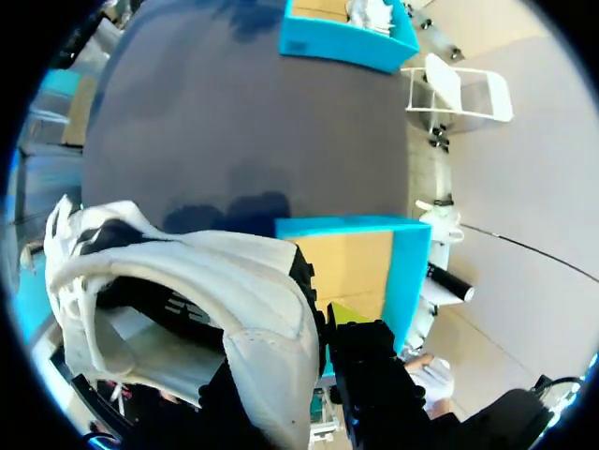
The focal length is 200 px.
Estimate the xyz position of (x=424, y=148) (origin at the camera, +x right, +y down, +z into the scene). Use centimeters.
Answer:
(89.1, -65.4, 129.9)

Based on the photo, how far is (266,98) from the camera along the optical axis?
35.2cm

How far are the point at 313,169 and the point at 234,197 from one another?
17.9cm

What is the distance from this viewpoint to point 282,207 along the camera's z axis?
419mm

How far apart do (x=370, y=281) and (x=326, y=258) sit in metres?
0.150

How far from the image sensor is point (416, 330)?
1783 mm

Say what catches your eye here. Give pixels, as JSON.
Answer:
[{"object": "white shoe", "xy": [187, 281]}]

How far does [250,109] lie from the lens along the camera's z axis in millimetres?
351

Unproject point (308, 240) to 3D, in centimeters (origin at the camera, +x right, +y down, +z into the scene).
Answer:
(-1.0, 2.2, 44.1)

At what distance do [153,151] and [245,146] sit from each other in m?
0.234

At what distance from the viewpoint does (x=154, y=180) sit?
33.7cm

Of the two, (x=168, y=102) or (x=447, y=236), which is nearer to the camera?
(x=168, y=102)

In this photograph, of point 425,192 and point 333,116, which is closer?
point 333,116

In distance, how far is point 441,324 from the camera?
61.49 inches

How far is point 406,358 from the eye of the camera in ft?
3.540

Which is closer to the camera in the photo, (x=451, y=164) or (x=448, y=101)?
(x=448, y=101)

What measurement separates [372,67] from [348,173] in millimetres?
317

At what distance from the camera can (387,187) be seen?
0.459 m
